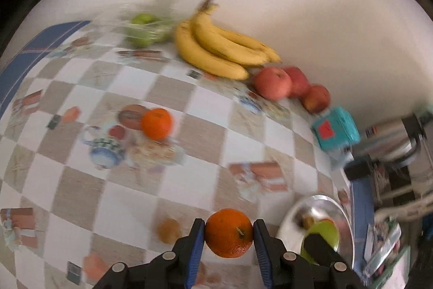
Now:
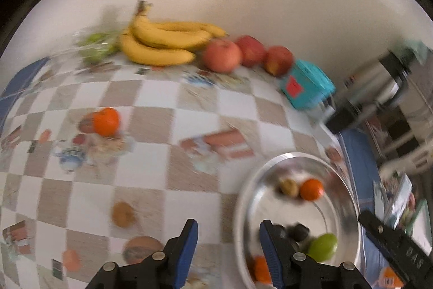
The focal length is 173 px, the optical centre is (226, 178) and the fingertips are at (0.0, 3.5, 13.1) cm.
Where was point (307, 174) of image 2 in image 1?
[323, 213]
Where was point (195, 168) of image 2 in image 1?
[240, 194]
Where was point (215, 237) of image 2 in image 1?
[248, 260]
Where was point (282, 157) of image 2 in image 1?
[313, 199]
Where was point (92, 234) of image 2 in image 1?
[126, 244]
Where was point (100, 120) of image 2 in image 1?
[151, 121]
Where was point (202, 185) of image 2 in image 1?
[244, 212]
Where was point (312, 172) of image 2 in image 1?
[328, 213]
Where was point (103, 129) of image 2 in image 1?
[153, 131]
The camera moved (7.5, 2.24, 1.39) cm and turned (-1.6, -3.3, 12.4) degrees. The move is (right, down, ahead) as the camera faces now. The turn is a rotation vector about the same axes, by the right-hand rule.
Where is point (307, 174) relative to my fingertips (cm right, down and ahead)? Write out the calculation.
Same point in image 1: (323, 213)
Lens distortion: too large to triangulate
Depth by eye ≈ 25.7 cm
Right of the camera ≈ 13.0 cm
Down from the camera ≈ -0.6 cm
Offset = (right, down, depth) - fingertips = (13.0, -0.6, 25.7) - (0.0, 3.5, 13.1) = (13.0, -4.1, 12.6) cm
If I closed now, would that point be between the fingertips? no
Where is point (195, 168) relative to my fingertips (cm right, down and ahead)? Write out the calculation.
Same point in image 1: (240, 194)
Lens distortion: small
Without the rotation = (240, 194) rotated by (1.6, 3.3, -12.4) degrees = (253, 185)
Parallax in x = 253 - 195 = 58 px
Pixels from centre = 253 - 226 = 27 px
Depth = (focal length · move right - pixels from centre · move ahead) / parallax = (173 · 7.5 - 27 · 1.39) / 58 = (1297.5 - 37.53) / 58 = 1259.97 / 58 = 21.7 cm
Right of the camera ≈ -4.1 cm
Down from the camera ≈ -1.3 cm
Offset = (right, down, depth) - fingertips = (-4.1, -1.3, 21.7) - (0.0, 3.5, 13.1) = (-4.1, -4.8, 8.6) cm
If I closed now, would that point be between the fingertips? no
